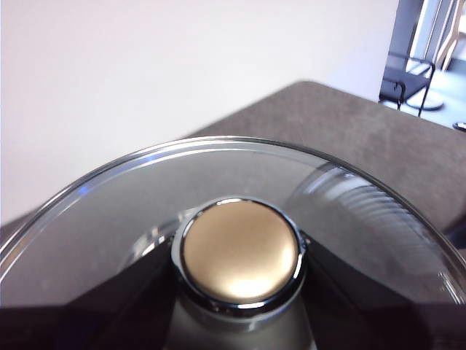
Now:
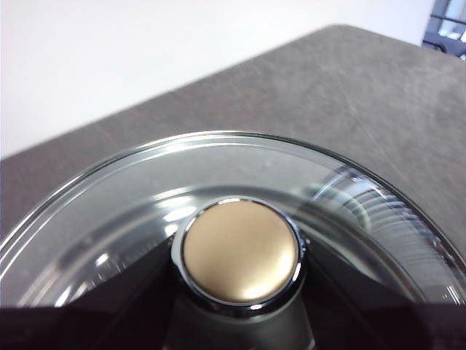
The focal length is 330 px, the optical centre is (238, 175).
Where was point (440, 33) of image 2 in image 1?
[406, 69]
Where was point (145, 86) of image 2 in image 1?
[159, 138]
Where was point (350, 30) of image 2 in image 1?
[312, 85]
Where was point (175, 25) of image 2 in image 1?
[180, 96]
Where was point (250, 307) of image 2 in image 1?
moved
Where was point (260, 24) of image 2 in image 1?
[241, 87]
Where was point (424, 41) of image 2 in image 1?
[388, 80]
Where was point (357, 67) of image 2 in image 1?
[313, 117]
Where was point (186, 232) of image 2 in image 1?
moved
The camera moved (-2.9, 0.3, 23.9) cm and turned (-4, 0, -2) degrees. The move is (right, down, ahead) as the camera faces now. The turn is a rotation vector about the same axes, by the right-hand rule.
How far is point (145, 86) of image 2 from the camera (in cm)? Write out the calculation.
Same point in image 1: (159, 138)
Lens distortion: small
Without the rotation = (159, 138) rotated by (4, 0, 2) degrees = (160, 112)
Disparity in y = 112 - 86 = 26 px
Pixels from centre = 112 - 175 = -63 px
Depth = (focal length * move down - pixels from centre * move ahead) / disparity = (330 * 0.3 - (-63) * 23.9) / 26 = (99 - (-1505.7)) / 26 = 1604.7 / 26 = 61.7 cm
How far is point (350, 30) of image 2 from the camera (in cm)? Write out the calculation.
Same point in image 1: (312, 85)
Lens distortion: small
Without the rotation = (312, 85) rotated by (4, 0, 2) degrees = (317, 62)
Disparity in x = 317 - 350 = -33 px
Pixels from centre = 317 - 238 = 79 px
Depth = (focal length * move right - pixels from centre * move ahead) / disparity = (330 * (-2.9) - 79 * 23.9) / (-33) = (-957 - 1888.1) / (-33) = -2845.1 / (-33) = 86.2 cm
